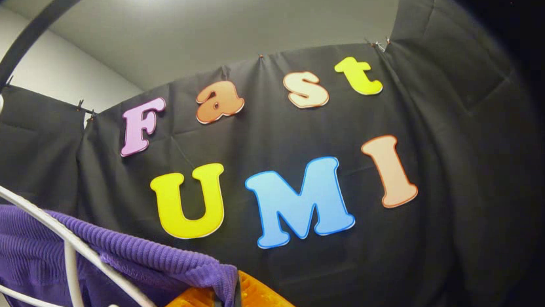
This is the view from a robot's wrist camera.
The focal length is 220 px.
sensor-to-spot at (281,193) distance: 69.7 centimetres
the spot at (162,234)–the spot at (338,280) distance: 66.2 centimetres
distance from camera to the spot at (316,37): 235.8 centimetres
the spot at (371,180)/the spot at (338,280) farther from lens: the spot at (371,180)
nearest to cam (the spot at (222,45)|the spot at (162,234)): the spot at (162,234)
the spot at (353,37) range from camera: 236.2 centimetres
